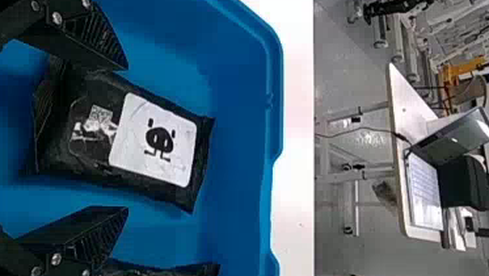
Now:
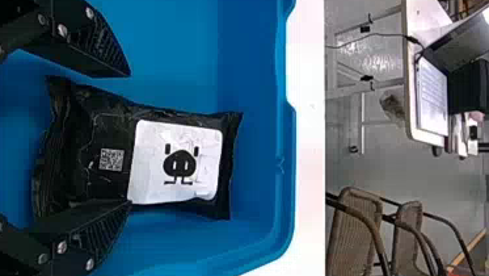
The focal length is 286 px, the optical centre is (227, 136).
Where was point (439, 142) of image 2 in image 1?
[435, 238]
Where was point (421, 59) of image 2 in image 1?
[410, 155]
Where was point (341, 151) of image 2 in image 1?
[334, 231]
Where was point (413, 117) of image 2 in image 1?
[406, 214]
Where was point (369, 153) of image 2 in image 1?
[363, 235]
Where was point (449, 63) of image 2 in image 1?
[437, 158]
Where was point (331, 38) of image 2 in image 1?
[323, 125]
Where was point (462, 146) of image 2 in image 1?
[459, 240]
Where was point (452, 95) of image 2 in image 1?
[444, 188]
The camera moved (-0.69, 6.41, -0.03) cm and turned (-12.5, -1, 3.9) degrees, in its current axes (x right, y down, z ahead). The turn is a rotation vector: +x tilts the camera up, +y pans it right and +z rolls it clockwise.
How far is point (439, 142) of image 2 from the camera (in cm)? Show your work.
Match in image 1: (435, 238)
Lens distortion: small
Without the rotation = (435, 238) rotated by (12.5, 1, -3.9) degrees = (437, 159)
Shift in y = 159 - 142 = 17 px
Pixels from centre = 159 - 136 = 23 px
Depth = (focal length · move down - pixels from centre · move ahead) / shift = (286 · 6.41 - 23 · (-0.03)) / 17 = (1833.26 - (-0.69)) / 17 = 1833.95 / 17 = 107.9 cm
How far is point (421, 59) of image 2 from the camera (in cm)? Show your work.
Match in image 1: (410, 155)
Lens distortion: small
Without the rotation = (410, 155) rotated by (12.5, 1, -3.9) degrees = (419, 79)
Shift in y = 79 - 59 = 20 px
Pixels from centre = 79 - 136 = -57 px
Depth = (focal length · move down - pixels from centre · move ahead) / shift = (286 · 6.41 - (-57) · (-0.03)) / 20 = (1833.26 - 1.71) / 20 = 1831.55 / 20 = 91.6 cm
